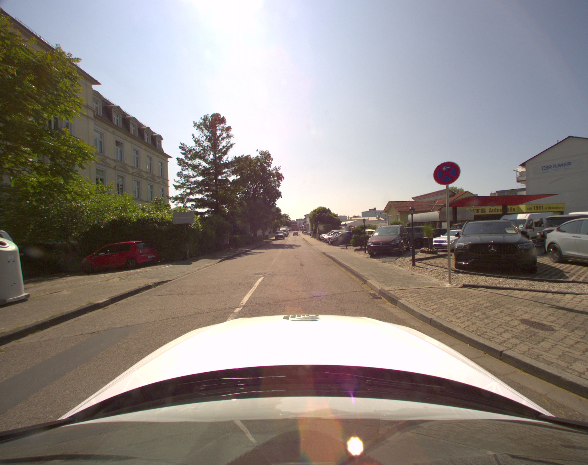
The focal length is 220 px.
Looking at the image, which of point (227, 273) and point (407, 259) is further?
point (407, 259)

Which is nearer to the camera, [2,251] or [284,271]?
[2,251]

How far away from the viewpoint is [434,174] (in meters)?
5.93

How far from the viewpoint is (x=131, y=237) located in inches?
527

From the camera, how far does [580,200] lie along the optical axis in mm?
35101

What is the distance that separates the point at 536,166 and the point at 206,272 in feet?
186

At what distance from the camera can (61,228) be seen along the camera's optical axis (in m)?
13.9

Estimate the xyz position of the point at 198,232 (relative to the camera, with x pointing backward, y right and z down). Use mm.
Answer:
(-14920, -6727, 82)

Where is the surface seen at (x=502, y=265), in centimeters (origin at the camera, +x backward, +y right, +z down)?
(-650, 605, 99)

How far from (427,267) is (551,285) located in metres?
3.18

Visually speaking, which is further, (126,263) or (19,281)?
(126,263)

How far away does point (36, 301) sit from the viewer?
5.00 meters

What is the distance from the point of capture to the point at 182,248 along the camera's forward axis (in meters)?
13.5

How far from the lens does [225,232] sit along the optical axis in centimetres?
2017

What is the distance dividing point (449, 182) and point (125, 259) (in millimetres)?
14340

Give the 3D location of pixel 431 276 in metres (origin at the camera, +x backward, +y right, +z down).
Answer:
(-6.65, 4.02, 1.35)

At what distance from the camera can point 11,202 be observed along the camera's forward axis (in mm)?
13907

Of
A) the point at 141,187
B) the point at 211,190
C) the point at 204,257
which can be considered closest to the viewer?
the point at 204,257

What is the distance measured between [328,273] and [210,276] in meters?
4.35

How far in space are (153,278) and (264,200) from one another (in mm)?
25037

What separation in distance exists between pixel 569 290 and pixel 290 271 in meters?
7.25

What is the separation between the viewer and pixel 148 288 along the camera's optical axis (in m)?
6.50

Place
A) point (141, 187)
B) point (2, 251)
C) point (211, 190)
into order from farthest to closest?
point (141, 187) > point (211, 190) > point (2, 251)
